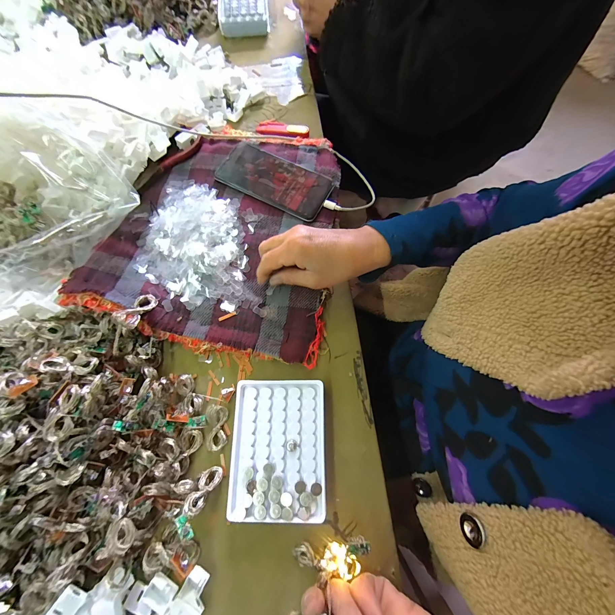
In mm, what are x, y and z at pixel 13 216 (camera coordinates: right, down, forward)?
(-353, -109, 323)

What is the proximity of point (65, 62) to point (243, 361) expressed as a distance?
0.534m

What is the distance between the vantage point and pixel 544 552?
0.625 feet

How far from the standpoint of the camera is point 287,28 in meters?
0.545

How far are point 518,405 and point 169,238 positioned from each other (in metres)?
0.409

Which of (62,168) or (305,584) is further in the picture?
(62,168)

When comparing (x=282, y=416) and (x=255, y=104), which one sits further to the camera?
(x=255, y=104)

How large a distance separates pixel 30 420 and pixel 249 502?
213mm

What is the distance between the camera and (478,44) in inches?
14.13

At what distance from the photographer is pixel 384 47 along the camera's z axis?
406 millimetres

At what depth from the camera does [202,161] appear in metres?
0.401

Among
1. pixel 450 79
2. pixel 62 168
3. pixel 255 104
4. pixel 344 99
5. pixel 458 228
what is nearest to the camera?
pixel 458 228

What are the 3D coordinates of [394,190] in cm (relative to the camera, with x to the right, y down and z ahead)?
(22.1, -29.9, 68.4)

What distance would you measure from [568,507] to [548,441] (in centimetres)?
4.4

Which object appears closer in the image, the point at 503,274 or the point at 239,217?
the point at 503,274

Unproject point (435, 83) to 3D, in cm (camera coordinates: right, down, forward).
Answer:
(19.3, -33.8, 40.5)

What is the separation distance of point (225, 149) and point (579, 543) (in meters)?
0.548

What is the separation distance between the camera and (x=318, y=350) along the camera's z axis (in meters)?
0.324

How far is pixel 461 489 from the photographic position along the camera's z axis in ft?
0.852

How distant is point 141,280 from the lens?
330mm

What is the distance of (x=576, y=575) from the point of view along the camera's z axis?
0.177 meters

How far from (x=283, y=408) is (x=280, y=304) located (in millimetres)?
122

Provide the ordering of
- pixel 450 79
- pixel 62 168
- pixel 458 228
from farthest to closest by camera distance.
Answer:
pixel 450 79 → pixel 62 168 → pixel 458 228
